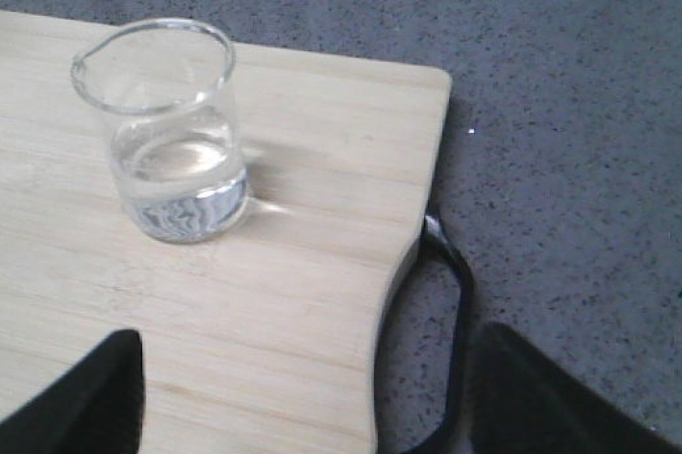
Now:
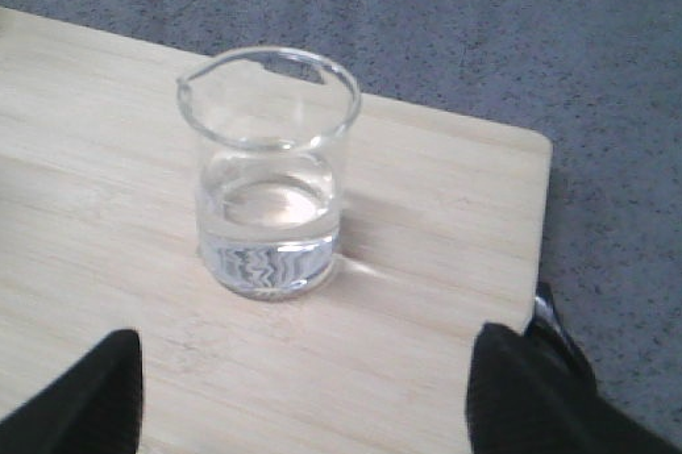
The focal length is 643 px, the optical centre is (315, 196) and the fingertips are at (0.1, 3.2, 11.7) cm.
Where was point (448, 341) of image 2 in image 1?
[345, 261]
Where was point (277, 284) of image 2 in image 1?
[194, 229]
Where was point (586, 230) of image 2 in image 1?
[486, 153]
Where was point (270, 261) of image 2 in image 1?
[185, 210]
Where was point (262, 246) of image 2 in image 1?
[175, 198]
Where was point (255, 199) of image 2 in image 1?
[163, 158]
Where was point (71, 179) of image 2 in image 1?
[10, 156]
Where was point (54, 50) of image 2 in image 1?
out of view
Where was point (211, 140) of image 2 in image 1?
[104, 110]
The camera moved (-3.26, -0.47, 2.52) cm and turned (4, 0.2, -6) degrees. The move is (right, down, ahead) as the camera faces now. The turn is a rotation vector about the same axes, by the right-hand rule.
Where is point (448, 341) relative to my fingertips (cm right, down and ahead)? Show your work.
In image 1: (345, 261)
Lens distortion: small
Corrected for the turn = (345, 261) rotated by (-4, -0.2, 6) degrees = (334, 309)
Parallax in x = 334 − 448 = -114 px
Pixels from centre = 334 − 315 = 19 px
Depth = (focal length × move right − pixels from centre × move ahead) ÷ parallax = (643 × (-3.26) − 19 × 2.52) ÷ (-114) = (-2096.18 − 47.88) ÷ (-114) = -2144.06 ÷ (-114) = 18.8 cm
Right of the camera = (x − centre x) × depth ÷ focal length = (448 − 315) × 18.8 ÷ 643 = 3.9 cm
Down from the camera = (y − centre y) × depth ÷ focal length = (341 − 196) × 18.8 ÷ 643 = 4.2 cm
Offset = (right, down, depth) − fingertips = (3.9, 4.2, 18.8) − (0.1, 3.2, 11.7) = (3.8, 1.0, 7.1) cm
If I closed now, would that point be between the fingertips? no
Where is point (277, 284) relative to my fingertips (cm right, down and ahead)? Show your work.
In image 1: (194, 229)
Lens distortion: small
Corrected for the turn = (194, 229) rotated by (-4, -0.2, 6) degrees = (186, 261)
Parallax in x = 186 − 277 = -91 px
Pixels from centre = 186 − 315 = -129 px
Depth = (focal length × move right − pixels from centre × move ahead) ÷ parallax = (643 × (-3.26) − (-129) × 2.52) ÷ (-91) = (-2096.18 − (-325.08)) ÷ (-91) = -1771.1 ÷ (-91) = 19.5 cm
Right of the camera = (x − centre x) × depth ÷ focal length = (277 − 315) × 19.5 ÷ 643 = -1.2 cm
Down from the camera = (y − centre y) × depth ÷ focal length = (284 − 196) × 19.5 ÷ 643 = 2.7 cm
Offset = (right, down, depth) − fingertips = (-1.2, 2.7, 19.5) − (0.1, 3.2, 11.7) = (-1.3, -0.5, 7.8) cm
If I closed now, would that point be between the fingertips? no
